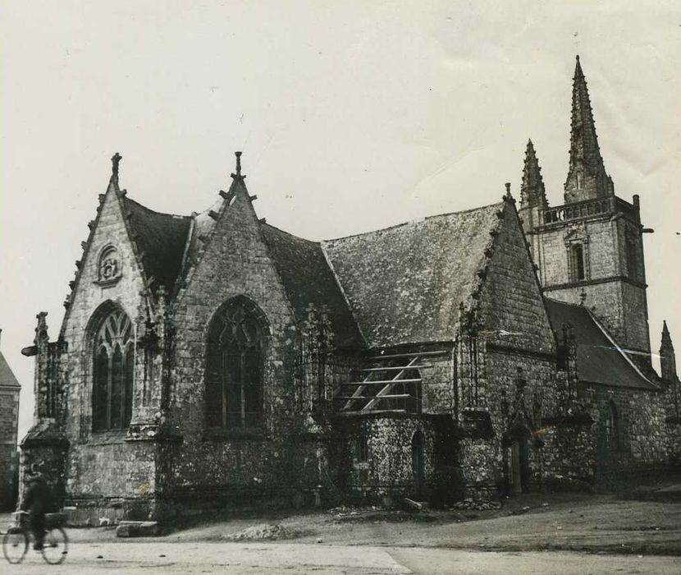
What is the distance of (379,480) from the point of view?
28.5 meters

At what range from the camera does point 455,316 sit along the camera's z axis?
3161cm

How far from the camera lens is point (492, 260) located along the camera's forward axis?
32.5 meters

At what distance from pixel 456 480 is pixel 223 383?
8.39m

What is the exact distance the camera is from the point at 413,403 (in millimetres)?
31703

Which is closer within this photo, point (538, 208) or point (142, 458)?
point (142, 458)

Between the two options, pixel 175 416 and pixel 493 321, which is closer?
pixel 175 416

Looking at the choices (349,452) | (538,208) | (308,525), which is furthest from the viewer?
(538,208)

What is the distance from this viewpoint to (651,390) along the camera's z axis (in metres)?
48.1

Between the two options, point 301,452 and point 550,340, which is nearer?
point 301,452

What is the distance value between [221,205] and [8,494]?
1970cm

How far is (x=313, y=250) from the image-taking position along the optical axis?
3684cm

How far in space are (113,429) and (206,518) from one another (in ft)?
14.3

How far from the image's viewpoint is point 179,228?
102ft

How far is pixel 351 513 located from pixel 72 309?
1158 centimetres

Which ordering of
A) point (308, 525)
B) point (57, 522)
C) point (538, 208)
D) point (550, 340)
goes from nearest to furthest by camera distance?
point (57, 522) < point (308, 525) < point (550, 340) < point (538, 208)

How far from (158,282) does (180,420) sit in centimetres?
451

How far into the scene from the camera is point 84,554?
1962cm

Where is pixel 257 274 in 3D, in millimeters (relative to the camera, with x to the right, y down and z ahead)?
(-2788, -426, 29531)

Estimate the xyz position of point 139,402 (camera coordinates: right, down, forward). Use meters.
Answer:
(-6.06, 3.47, 26.53)

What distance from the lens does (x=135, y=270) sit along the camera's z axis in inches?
1112

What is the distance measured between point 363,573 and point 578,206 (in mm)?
42804

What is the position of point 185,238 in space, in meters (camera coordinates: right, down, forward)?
(-5.41, -1.71, 30.86)
